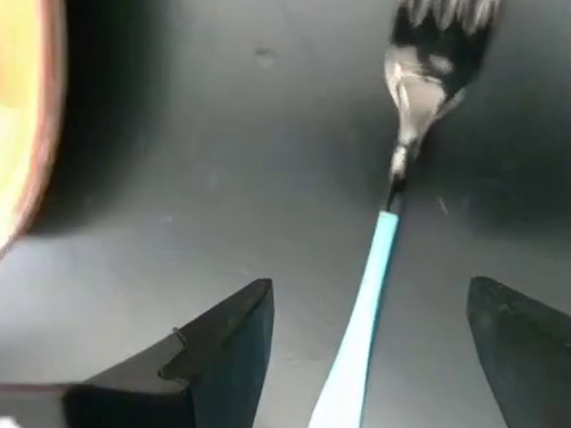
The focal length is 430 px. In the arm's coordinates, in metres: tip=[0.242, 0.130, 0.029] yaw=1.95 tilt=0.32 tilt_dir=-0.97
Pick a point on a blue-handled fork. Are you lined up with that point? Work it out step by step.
Blue-handled fork: at (365, 279)
Where the gripper would land: (395, 239)
Offset right in the picture ~ -0.010 m
Offset up in the picture ~ -0.017 m
Picture right, in the arm's axes = (cos(yaw), sin(yaw)) = (cos(1.95), sin(1.95)) = (-0.370, 0.929)
Picture up, in the arm's axes = (-sin(yaw), cos(yaw)) = (-0.929, -0.370)
Move = offset right * picture right + offset up * picture up = -0.010 * (-0.370, 0.929) + (-0.017) * (-0.929, -0.370) = (0.019, -0.003) m
Target = tip + move = (0.242, 0.130) + (0.019, -0.003) = (0.261, 0.127) m
Length of the move = sqrt(0.019**2 + (-0.003)**2) = 0.019 m
Lined up (within 0.02 m)? 0.019 < 0.02, so yes
